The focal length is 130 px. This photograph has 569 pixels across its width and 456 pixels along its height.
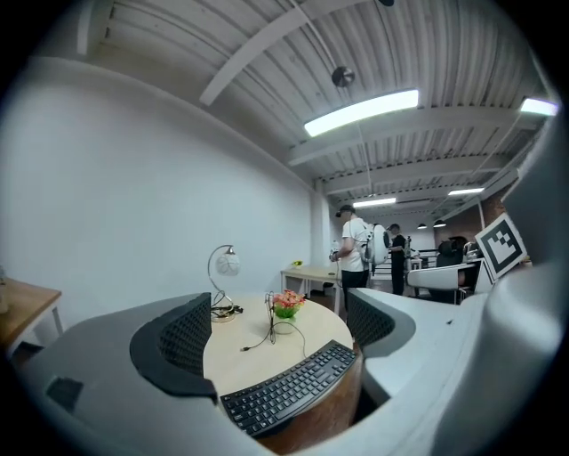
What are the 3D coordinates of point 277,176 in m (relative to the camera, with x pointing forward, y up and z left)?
(2.241, 0.862, 0.112)

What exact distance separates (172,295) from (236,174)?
4.919 ft

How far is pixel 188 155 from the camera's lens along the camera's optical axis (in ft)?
3.58

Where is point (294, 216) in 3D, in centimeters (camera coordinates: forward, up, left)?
(264.2, 19.1, -20.7)

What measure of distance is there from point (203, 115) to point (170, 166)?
0.74 meters

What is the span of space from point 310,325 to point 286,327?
149 millimetres

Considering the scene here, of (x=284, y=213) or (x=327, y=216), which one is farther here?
(x=327, y=216)

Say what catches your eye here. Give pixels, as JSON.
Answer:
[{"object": "keyboard", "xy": [289, 387]}, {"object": "table", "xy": [240, 370]}]

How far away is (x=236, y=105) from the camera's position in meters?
1.38

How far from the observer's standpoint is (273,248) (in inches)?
83.05

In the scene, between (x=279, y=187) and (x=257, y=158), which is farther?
(x=279, y=187)

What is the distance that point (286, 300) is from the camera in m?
0.55

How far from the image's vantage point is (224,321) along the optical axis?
57.5 centimetres

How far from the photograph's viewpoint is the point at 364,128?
1.49m

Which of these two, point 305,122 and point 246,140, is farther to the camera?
point 246,140

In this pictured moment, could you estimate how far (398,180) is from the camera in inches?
95.42

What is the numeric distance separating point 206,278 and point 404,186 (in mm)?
5358

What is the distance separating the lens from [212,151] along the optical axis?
4.231ft
